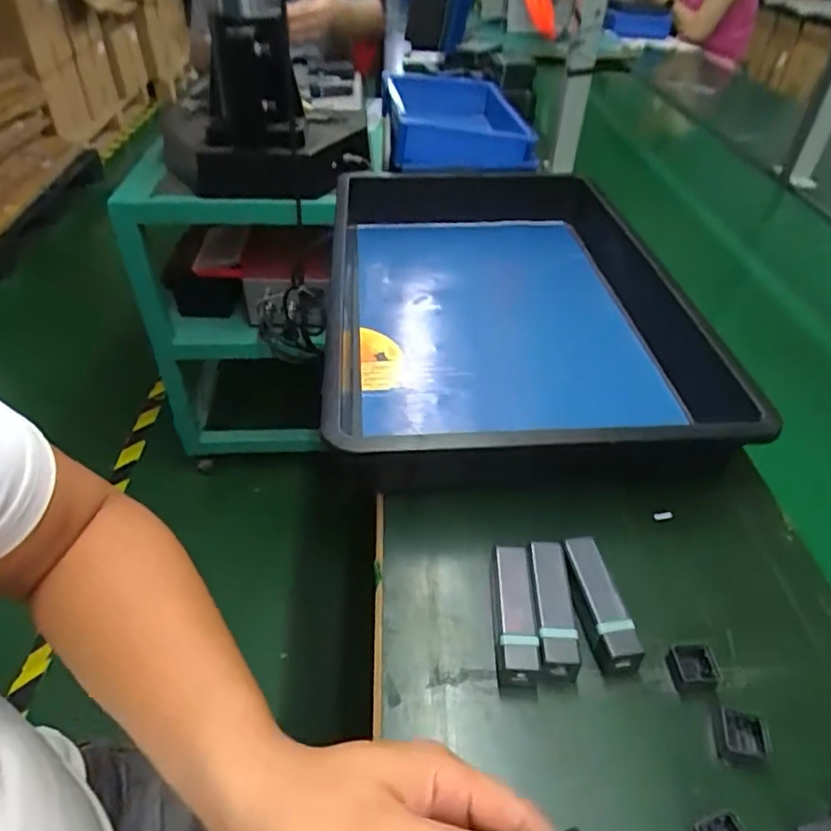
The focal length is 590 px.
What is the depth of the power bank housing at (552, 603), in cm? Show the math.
Edges: (547, 541), (563, 679)
Physical size ≈ 9.6 cm
Apparent size = sqrt((563 - 547)^2 + (679 - 541)^2) = 139 px
Distance = focal length * physical size / apparent size = 590 * 9.6 / 139 = 40.7 cm
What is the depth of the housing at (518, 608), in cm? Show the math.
Edges: (512, 546), (519, 688)
Physical size ≈ 9.6 cm
Apparent size = sqrt((519 - 512)^2 + (688 - 546)^2) = 142 px
Distance = focal length * physical size / apparent size = 590 * 9.6 / 142 = 39.9 cm
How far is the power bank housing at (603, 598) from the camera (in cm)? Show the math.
Edges: (573, 538), (627, 674)
Physical size ≈ 10.1 cm
Apparent size = sqrt((627 - 573)^2 + (674 - 538)^2) = 146 px
Distance = focal length * physical size / apparent size = 590 * 10.1 / 146 = 40.8 cm
